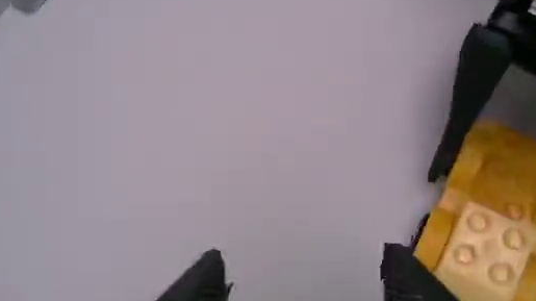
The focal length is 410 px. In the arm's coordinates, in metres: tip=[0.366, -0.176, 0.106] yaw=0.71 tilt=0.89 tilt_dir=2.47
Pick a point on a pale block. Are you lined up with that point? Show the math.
Pale block: pixel (487, 252)
Going straight down, the gripper lands at: (364, 285)
Gap right in the image ≈ 0.059 m
Gap up in the image ≈ 0.012 m
Image right, in the arm's axes = (cos(yaw), sin(yaw)) = (cos(0.71), sin(0.71)) = (0.758, 0.652)
Image up, in the arm's axes = (-sin(yaw), cos(yaw)) = (-0.652, 0.758)
Move = gap right × image right + gap up × image up = 0.059 × (0.758, 0.652) + 0.012 × (-0.652, 0.758) = (0.037, 0.048) m
Goal = tip + move = (0.366, -0.176) + (0.037, 0.048) = (0.403, -0.128) m
Distance to move = √(0.037² + 0.048²) = 0.061 m
Lined up (within 0.02 m)? 0.061 ≥ 0.02, so no
